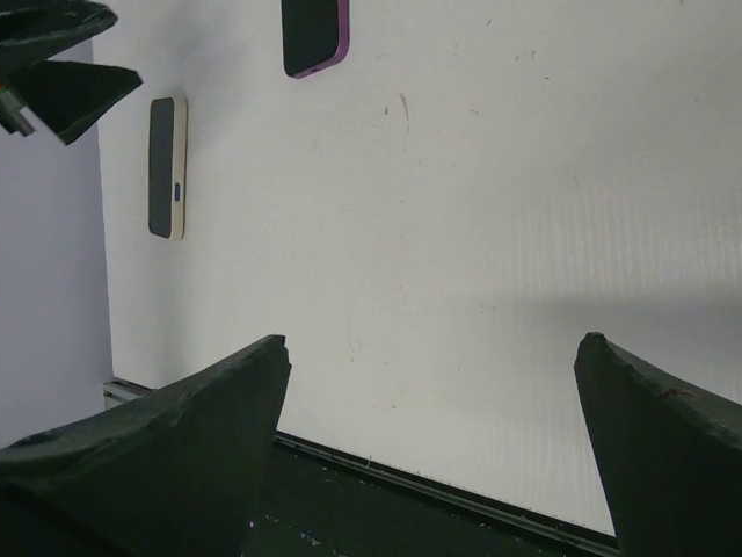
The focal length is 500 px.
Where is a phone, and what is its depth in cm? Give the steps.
Position in the image: (168, 109)
Edges: (166, 238), (168, 97)
Span in pixels = sqrt((168 - 166)^2 + (238 - 97)^2) = 141 px
Physical span: about 14.6 cm
Distance from the camera = focal length * physical span / span in pixels = 500 * 14.6 / 141 = 51.8 cm
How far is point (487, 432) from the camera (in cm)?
27.8
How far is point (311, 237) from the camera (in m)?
0.377
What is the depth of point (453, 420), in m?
0.294
